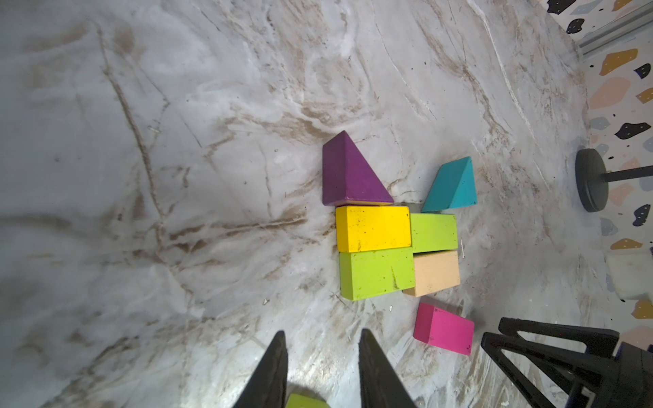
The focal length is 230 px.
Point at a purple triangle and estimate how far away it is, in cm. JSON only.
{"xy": [348, 177], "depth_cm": 14.0}
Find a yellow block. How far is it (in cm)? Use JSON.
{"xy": [373, 227], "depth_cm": 16.4}
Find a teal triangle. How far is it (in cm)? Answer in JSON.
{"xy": [452, 186], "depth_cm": 19.9}
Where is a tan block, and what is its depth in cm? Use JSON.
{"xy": [436, 272], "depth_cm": 19.3}
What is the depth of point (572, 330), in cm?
20.4
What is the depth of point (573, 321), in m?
0.363
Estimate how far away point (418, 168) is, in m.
0.215
